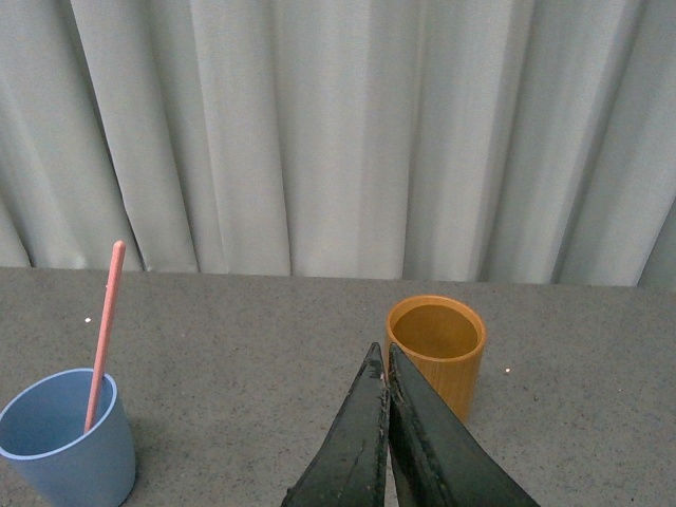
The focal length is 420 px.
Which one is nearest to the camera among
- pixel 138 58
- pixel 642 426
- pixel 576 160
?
pixel 642 426

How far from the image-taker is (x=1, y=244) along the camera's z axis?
650 mm

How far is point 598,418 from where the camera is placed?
0.414m

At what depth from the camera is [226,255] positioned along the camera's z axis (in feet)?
2.043

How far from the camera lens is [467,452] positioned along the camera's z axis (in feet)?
0.217

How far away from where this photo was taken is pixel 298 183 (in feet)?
1.917

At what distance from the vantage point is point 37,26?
0.472m

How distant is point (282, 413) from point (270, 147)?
31.9 cm

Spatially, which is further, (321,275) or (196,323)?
(321,275)

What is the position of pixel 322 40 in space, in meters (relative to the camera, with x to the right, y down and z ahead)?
(-0.018, -0.248, 0.475)

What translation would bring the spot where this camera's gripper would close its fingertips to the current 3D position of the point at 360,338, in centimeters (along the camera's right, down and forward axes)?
(1.9, 7.5, 41.7)

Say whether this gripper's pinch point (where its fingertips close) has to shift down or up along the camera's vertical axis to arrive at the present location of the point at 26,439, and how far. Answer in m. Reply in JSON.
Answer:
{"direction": "down", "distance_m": 0.116}

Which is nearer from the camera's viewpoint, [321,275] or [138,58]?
[138,58]

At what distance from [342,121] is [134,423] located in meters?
0.404

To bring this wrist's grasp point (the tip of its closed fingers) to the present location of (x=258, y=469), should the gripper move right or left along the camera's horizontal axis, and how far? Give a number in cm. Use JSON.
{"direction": "left", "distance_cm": 7.9}

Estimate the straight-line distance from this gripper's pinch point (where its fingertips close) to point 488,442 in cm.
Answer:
35.5

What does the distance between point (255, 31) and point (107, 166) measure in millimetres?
274

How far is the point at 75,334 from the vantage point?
529 mm

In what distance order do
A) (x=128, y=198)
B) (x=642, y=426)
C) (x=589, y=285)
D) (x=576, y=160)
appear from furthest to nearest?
1. (x=589, y=285)
2. (x=128, y=198)
3. (x=576, y=160)
4. (x=642, y=426)

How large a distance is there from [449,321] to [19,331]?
0.536m

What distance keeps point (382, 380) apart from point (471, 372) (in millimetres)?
263

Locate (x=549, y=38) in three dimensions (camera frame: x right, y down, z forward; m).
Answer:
(0.249, -0.260, 0.492)

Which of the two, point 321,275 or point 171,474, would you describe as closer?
point 171,474

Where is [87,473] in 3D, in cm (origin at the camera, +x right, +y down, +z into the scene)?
(-18.3, 15.7, 30.3)

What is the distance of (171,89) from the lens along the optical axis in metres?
0.524

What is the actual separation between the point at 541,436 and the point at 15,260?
0.779m

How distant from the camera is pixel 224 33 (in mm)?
456
